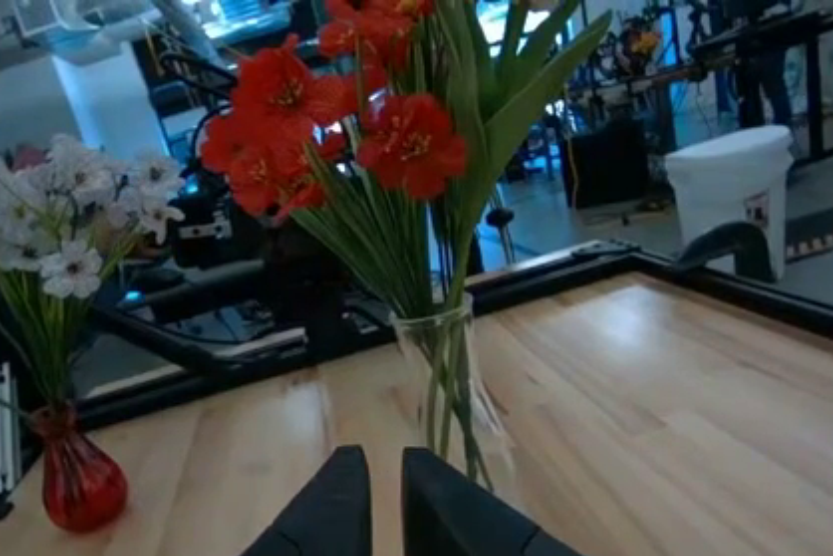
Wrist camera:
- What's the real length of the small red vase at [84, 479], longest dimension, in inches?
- I'd say 3.8 inches.
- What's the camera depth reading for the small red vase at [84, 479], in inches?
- That's 20.8 inches.
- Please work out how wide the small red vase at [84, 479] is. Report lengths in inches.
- That'd be about 2.2 inches.
